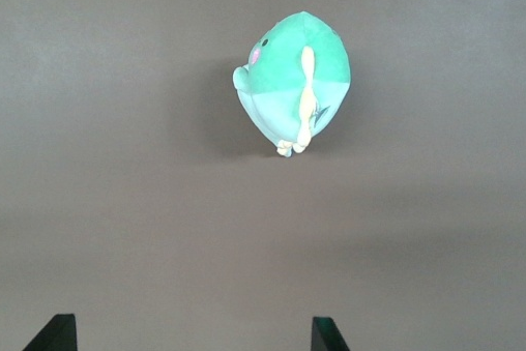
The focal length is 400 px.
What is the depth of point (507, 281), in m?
0.597
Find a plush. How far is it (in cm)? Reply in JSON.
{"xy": [291, 85], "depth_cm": 38.7}
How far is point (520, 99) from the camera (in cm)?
54.9
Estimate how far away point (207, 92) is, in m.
0.557
